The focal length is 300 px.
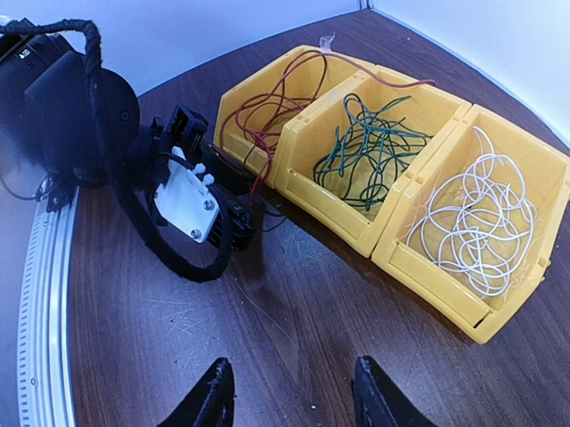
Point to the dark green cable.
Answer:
(370, 146)

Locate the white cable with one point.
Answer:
[472, 222]

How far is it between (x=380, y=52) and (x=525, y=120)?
0.273 meters

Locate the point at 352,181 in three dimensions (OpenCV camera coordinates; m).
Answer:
(0.068, -0.032, 0.321)

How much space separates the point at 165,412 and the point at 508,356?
315 millimetres

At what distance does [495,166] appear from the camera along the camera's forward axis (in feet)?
0.828

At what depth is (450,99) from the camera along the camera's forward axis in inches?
10.30

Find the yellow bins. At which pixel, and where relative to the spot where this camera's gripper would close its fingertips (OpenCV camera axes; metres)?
[326, 209], offset (0.032, -0.056, 0.180)

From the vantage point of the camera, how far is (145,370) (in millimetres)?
254

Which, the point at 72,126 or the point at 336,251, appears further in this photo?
the point at 336,251

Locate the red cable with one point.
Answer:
[267, 107]

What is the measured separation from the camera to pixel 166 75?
24.63 inches

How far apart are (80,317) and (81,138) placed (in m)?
0.294

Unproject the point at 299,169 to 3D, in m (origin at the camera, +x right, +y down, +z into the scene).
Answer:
(0.010, -0.042, 0.300)

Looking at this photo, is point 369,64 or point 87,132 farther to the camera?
point 369,64

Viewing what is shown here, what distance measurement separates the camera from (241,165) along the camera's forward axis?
14.47 inches

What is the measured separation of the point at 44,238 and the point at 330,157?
48.6 cm

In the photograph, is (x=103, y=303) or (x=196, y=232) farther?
(x=103, y=303)

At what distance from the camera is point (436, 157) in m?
0.222

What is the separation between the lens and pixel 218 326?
268 millimetres

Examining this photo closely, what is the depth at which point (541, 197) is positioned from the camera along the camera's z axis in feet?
0.740
